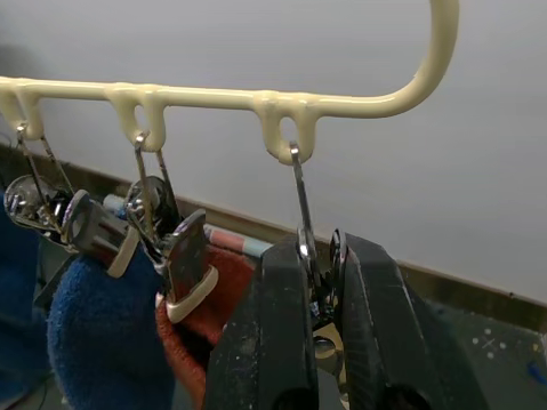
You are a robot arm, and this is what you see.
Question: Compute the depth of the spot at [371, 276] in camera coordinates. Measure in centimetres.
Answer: 8 centimetres.

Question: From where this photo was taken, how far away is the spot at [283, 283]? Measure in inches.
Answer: 3 inches.

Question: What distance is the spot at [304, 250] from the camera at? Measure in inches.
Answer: 4 inches.

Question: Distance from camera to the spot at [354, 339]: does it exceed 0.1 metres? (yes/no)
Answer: No.

